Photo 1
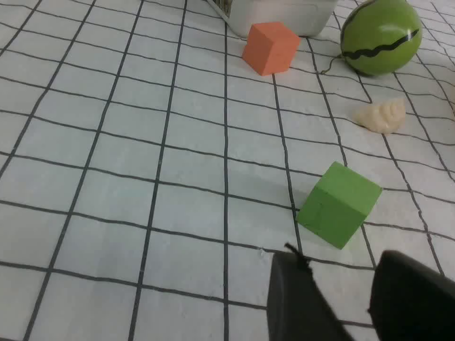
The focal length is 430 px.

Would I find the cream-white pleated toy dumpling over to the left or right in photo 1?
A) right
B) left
A
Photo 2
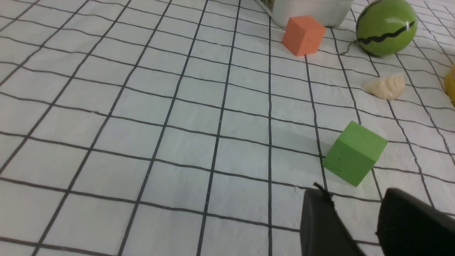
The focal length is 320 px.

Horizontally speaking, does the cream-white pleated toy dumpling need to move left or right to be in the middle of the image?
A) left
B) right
A
